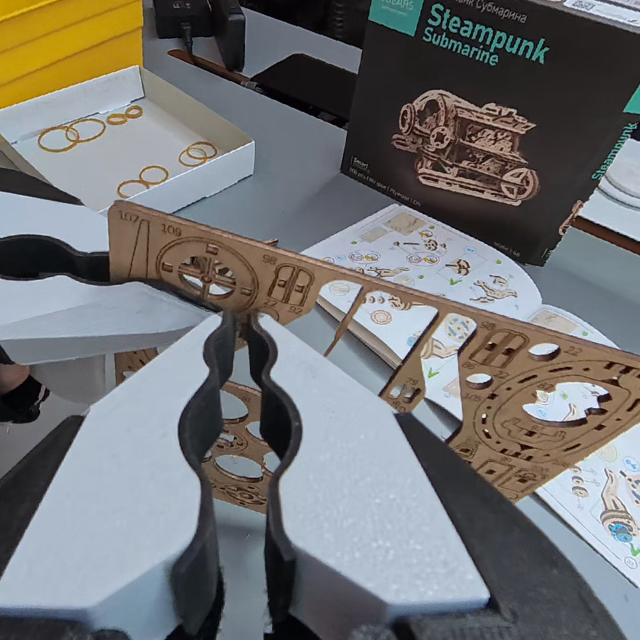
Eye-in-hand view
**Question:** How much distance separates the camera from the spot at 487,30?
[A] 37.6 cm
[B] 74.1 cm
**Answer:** [A]

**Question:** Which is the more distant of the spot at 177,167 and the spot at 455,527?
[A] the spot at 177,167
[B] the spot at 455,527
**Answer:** [A]

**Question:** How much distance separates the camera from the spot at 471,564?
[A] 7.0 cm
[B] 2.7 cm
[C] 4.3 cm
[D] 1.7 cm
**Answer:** [A]

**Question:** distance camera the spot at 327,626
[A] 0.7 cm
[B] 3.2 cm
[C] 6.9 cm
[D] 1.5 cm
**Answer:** [C]

